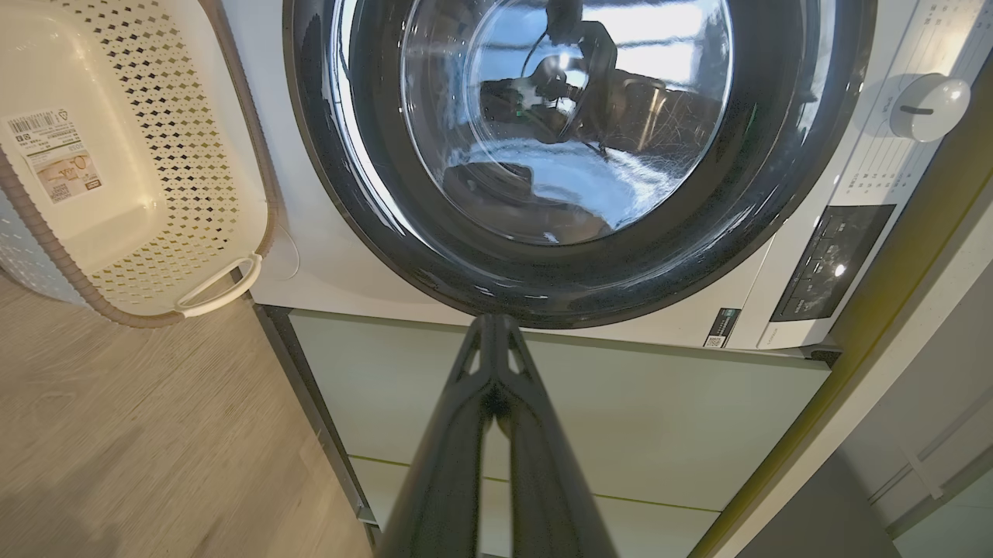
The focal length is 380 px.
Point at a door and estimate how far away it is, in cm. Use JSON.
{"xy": [326, 155], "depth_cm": 37.2}
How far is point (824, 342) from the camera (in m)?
0.464
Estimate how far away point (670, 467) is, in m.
0.629
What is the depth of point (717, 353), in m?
0.479
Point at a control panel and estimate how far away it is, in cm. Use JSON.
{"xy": [830, 264], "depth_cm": 39.6}
